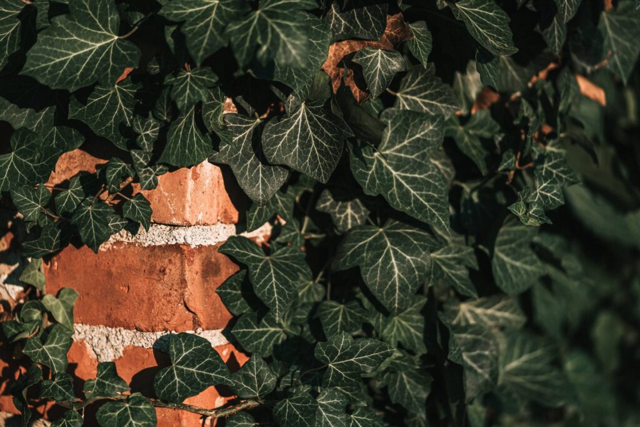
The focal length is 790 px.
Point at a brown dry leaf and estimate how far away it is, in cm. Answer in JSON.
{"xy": [352, 46], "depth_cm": 66.1}
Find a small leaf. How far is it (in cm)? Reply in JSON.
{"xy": [350, 357], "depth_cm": 65.4}
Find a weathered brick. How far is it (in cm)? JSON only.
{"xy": [144, 286], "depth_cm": 65.5}
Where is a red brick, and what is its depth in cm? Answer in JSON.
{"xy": [171, 190], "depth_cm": 64.2}
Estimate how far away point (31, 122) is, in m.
0.658
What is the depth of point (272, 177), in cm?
64.8
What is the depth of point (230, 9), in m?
0.581
